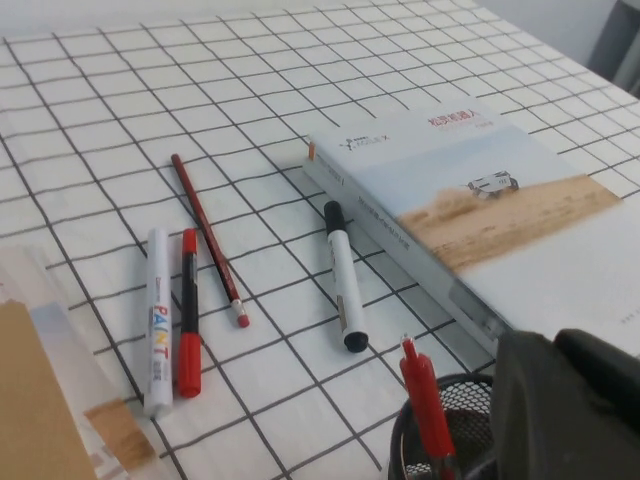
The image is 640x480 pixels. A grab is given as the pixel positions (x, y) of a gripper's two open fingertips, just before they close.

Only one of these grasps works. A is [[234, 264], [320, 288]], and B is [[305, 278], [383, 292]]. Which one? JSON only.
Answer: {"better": "B", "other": "misses"}

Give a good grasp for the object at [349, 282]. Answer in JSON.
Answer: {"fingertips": [[316, 270], [366, 273]]}

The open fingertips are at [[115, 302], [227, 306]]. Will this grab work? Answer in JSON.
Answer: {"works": true}

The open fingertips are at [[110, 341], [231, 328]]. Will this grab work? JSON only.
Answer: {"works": true}

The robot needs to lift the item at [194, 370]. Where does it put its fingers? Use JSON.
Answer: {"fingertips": [[127, 312], [215, 310]]}

